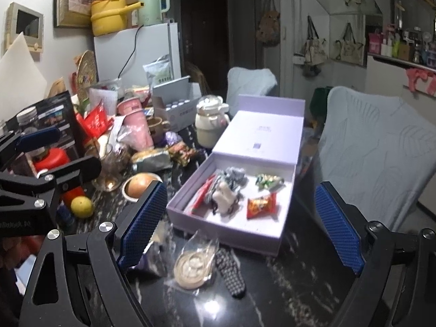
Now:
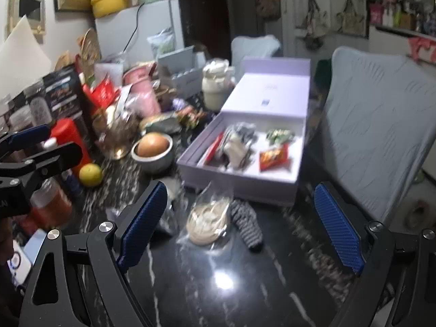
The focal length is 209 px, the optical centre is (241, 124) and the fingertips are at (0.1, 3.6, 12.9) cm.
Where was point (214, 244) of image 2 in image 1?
[199, 290]
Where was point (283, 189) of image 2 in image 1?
[269, 238]
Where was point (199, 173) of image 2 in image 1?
[187, 219]
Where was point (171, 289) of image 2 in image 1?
[158, 326]
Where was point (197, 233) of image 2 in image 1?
[183, 278]
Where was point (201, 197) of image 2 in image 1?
[188, 244]
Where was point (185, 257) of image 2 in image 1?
[172, 299]
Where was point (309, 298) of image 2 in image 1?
out of view
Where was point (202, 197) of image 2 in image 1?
[189, 244]
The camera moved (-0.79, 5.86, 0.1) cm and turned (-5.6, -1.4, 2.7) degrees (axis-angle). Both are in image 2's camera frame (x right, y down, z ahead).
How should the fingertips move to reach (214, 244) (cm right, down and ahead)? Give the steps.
Same point in image 1: (199, 290)
Lens distortion: too large to triangulate
Estimated depth ≈ 27.7 cm
Right of the camera ≈ -4.0 cm
Down from the camera ≈ 18.3 cm
From the fingertips = (right, down, depth) − fingertips = (-4.0, 18.3, 27.7) − (0.1, 3.6, 12.9) = (-4.1, 14.7, 14.8) cm
Is that point where the fingertips would close? no
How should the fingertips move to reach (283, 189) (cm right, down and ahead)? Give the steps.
Same point in image 1: (269, 238)
Lens distortion: too large to triangulate
Estimated depth ≈ 32.1 cm
Right of the camera ≈ 6.8 cm
Down from the camera ≈ 10.5 cm
From the fingertips = (right, down, depth) − fingertips = (6.8, 10.5, 32.1) − (0.1, 3.6, 12.9) = (6.7, 6.9, 19.2) cm
Is that point where the fingertips would close? no
